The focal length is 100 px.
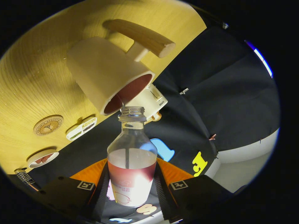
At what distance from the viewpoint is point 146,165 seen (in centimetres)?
9.6

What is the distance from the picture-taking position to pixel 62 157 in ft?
1.332

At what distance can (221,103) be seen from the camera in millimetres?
896

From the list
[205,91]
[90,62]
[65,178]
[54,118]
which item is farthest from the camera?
[205,91]

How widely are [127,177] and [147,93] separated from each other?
377 millimetres

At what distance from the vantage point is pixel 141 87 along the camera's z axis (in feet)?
0.486

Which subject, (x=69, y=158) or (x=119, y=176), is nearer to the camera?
(x=119, y=176)

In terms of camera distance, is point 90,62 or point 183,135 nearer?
point 90,62

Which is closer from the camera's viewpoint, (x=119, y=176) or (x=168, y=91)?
(x=119, y=176)

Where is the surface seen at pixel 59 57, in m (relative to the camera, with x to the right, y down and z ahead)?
(-0.122, -0.094, 0.079)

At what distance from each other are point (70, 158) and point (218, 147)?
1.820 meters

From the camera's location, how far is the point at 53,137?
0.648 ft

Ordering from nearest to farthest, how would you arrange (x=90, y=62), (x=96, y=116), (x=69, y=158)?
(x=90, y=62), (x=96, y=116), (x=69, y=158)

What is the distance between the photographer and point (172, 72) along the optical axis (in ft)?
3.209

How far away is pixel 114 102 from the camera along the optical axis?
0.131 meters

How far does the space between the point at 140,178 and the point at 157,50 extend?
0.480 feet

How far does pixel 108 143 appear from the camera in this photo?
61.2 centimetres

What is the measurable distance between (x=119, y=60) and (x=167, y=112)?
916 mm

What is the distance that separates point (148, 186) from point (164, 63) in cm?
62.6

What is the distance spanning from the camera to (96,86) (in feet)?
0.287

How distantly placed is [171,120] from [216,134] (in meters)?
0.796

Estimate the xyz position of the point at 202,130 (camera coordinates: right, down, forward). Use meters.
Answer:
(0.698, 0.263, 1.188)

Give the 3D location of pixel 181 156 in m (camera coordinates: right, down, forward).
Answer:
(0.332, 0.489, 0.875)
